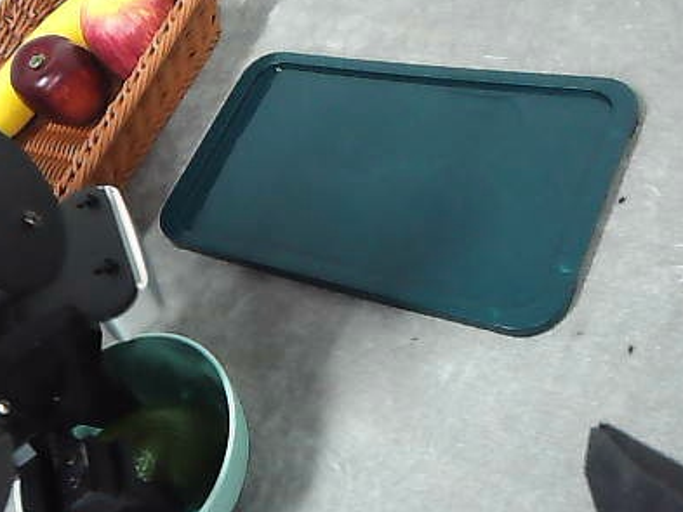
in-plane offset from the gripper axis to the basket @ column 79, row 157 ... 137 millimetres left, 43 millimetres down.
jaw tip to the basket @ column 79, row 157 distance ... 402 millimetres.
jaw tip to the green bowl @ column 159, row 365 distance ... 283 millimetres.
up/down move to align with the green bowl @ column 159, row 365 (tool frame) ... 119 millimetres down.
